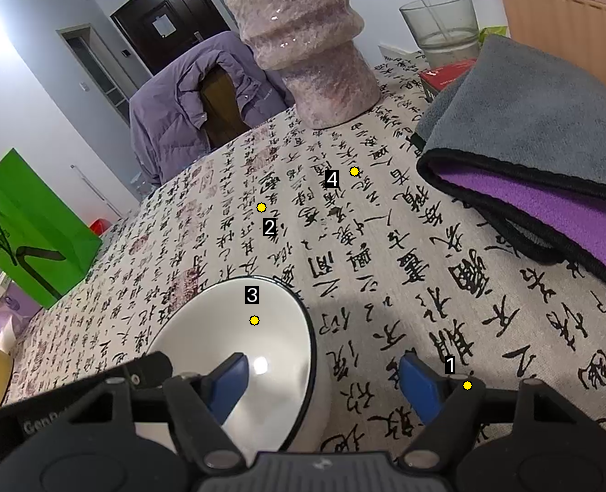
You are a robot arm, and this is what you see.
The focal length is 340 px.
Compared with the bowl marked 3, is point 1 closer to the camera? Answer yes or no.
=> yes
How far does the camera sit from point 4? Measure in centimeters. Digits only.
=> 31.4
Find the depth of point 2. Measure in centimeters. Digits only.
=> 34.9
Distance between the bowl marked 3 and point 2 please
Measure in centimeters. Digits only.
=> 19.1
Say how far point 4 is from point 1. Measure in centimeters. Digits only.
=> 25.6
